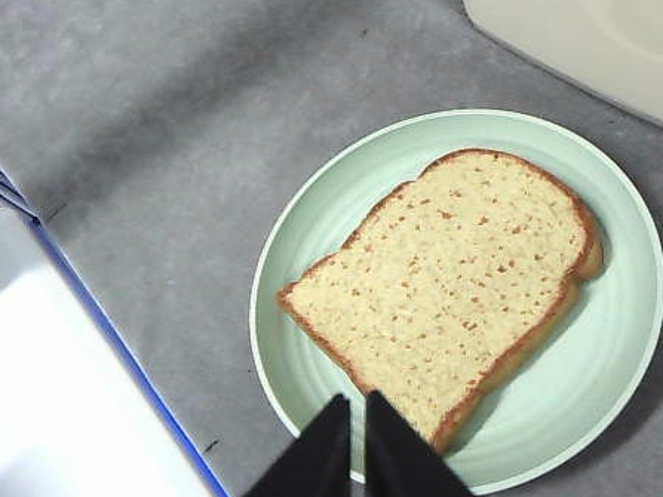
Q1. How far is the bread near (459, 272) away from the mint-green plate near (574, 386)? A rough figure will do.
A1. 3 inches.

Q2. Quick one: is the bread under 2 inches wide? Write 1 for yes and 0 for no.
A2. 0

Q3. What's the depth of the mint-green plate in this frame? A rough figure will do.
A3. 12 inches.

